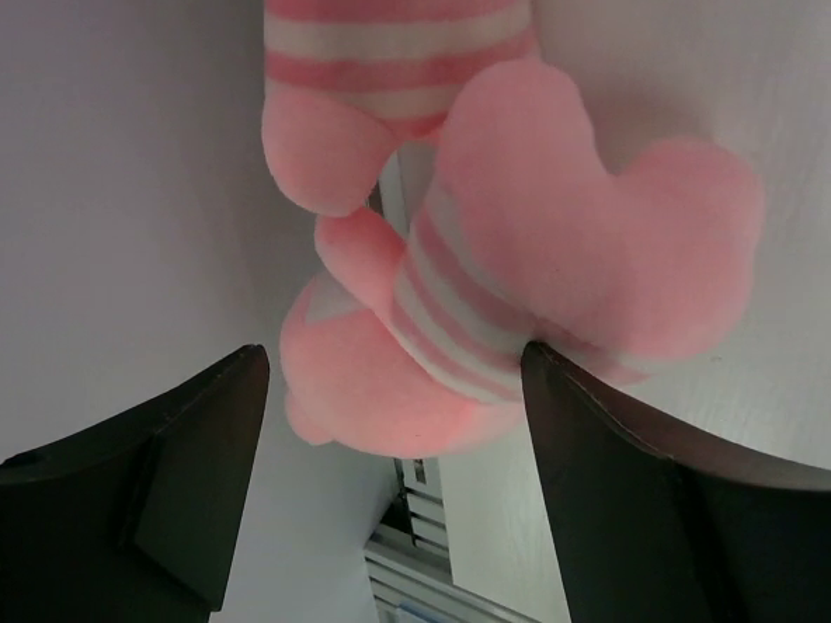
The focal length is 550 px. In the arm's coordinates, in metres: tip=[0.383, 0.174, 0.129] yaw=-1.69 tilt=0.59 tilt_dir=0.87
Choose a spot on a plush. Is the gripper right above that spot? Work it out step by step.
Plush: pixel (623, 268)
Where the gripper would land: (419, 327)
Offset right in the image ≈ 0.049 m
Offset up in the image ≈ 0.029 m
Image right, in the arm's axes = (cos(yaw), sin(yaw)) = (cos(-1.69), sin(-1.69)) = (-0.119, -0.993)
Image up, in the arm's axes = (-sin(yaw), cos(yaw)) = (0.993, -0.119)
Move = offset right · image right + offset up · image up = 0.049 · (-0.119, -0.993) + 0.029 · (0.993, -0.119) = (0.023, -0.052) m
New position = tip + move = (0.383, 0.174) + (0.023, -0.052) = (0.406, 0.122) m
Length of the move = √(0.023² + (-0.052)²) = 0.057 m
Lined up (within 0.02 m)? 0.057 ≥ 0.02, so no
